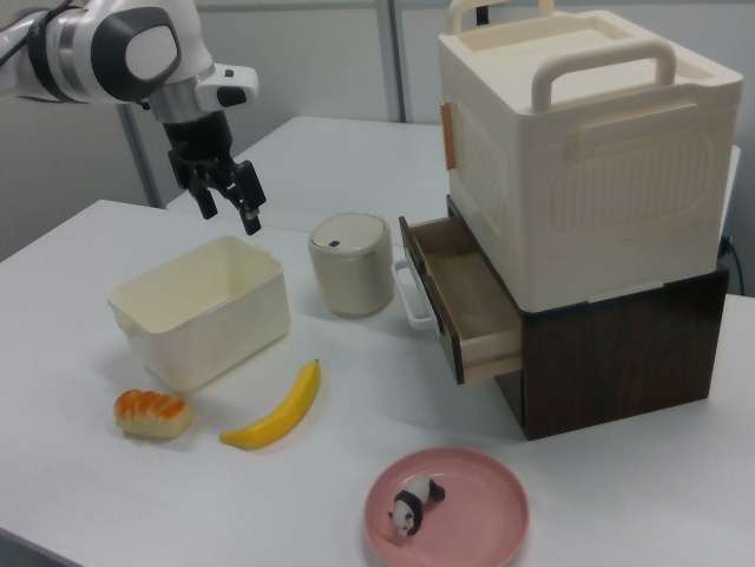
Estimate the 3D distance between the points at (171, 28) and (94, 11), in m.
0.078
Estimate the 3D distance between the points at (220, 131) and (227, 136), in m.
0.015
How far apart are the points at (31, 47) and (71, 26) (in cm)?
5.7
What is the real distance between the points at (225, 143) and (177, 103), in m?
0.082
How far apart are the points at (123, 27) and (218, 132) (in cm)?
18.5
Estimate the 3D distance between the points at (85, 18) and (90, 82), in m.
0.062
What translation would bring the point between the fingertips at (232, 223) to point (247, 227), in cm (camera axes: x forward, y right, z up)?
-4.3, 2.7, -0.8
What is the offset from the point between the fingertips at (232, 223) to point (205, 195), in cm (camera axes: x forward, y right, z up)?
0.7, -3.9, 3.9
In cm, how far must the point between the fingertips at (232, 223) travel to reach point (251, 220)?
6.1
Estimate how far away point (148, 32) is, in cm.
72.9
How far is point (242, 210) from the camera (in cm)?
91.2
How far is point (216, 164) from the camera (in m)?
0.890
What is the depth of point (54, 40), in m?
0.723
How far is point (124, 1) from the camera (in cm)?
72.9
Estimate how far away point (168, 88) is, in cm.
81.3
